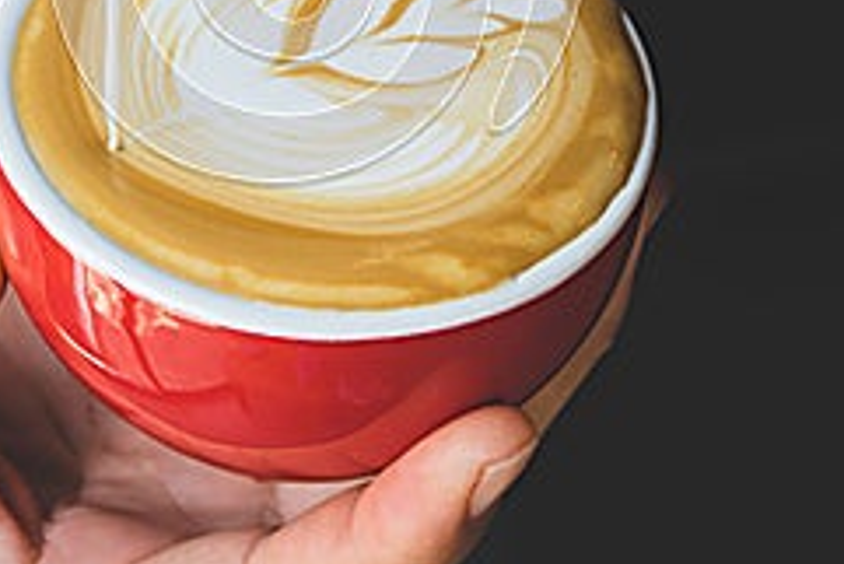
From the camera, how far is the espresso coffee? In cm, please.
48.6 centimetres
